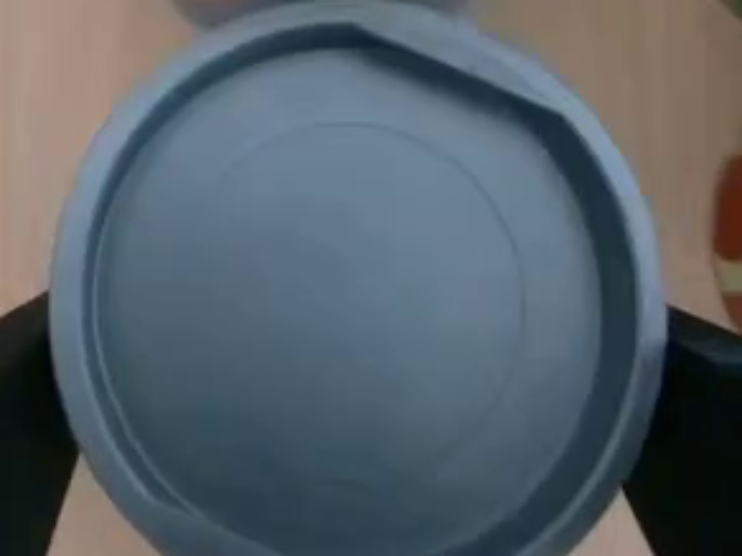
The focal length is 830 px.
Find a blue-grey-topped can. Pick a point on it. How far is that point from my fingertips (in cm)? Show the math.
Where the fingertips would meet: pixel (348, 313), depth ≈ 10.9 cm
Blue-grey-topped can: pixel (349, 354), depth ≈ 8.6 cm
Forward = object depth - fingertip depth = 8.6 - 10.9 = -2.3 cm
Right of the fingertips ≈ -0.2 cm
Down from the fingertips ≈ 0.0 cm
Total distance = √(forward² + right² + down²) = √((-2.3)² + (-0.2)² + 0.0²) = 2.3 cm
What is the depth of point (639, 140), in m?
0.148
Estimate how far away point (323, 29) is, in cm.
8.7
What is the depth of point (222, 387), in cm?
8.5
